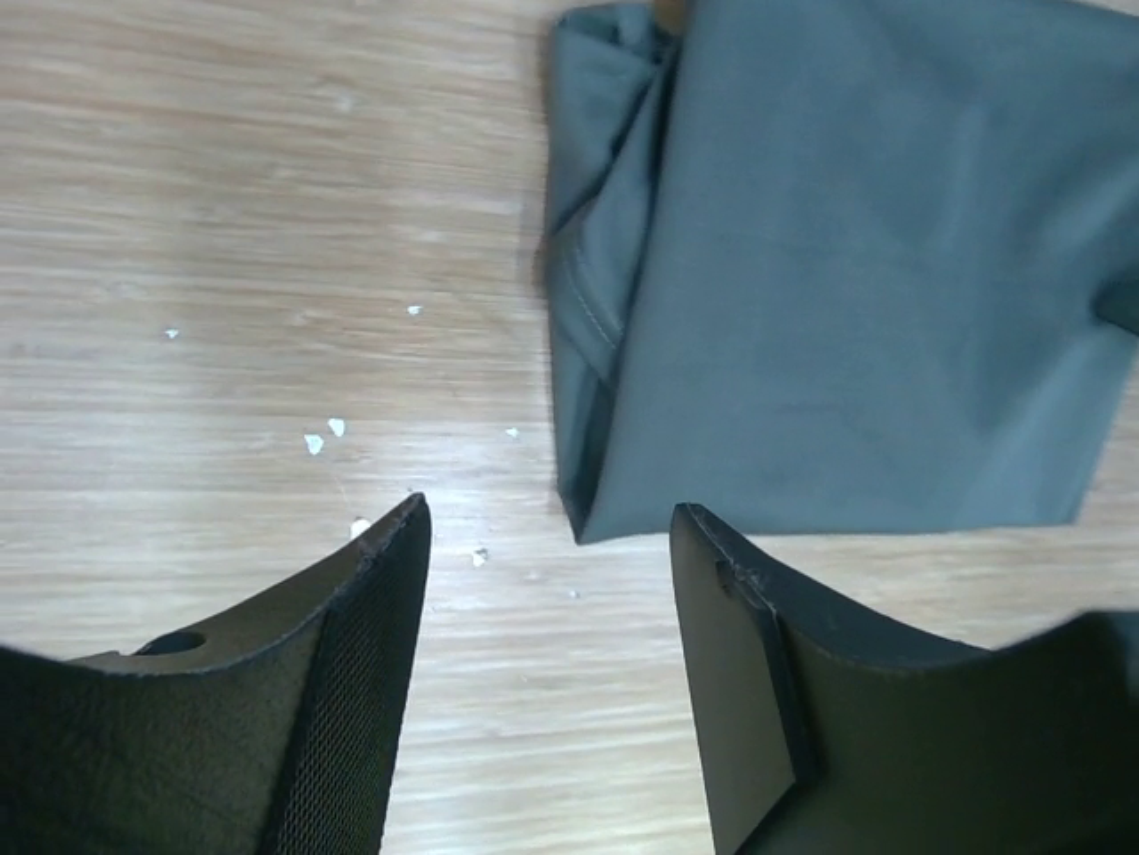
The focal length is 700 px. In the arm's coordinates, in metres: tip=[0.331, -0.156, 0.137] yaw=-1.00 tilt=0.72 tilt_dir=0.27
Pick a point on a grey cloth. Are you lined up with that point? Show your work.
Grey cloth: at (844, 221)
Going straight down, the gripper lands at: (476, 417)
Gap right in the image ~ 0.132 m
Gap up in the image ~ 0.072 m
Image right, in the arm's axes = (cos(yaw), sin(yaw)) = (cos(-1.00), sin(-1.00)) = (0.540, -0.841)
Image up, in the arm's axes = (-sin(yaw), cos(yaw)) = (0.841, 0.540)
Move = gap right * image right + gap up * image up = 0.132 * (0.540, -0.841) + 0.072 * (0.841, 0.540) = (0.132, -0.072) m
Target = tip + move = (0.331, -0.156) + (0.132, -0.072) = (0.463, -0.228) m
Length of the move = sqrt(0.132**2 + (-0.072)**2) = 0.150 m
Lined up (within 0.02 m)? 0.150 >= 0.02, so no
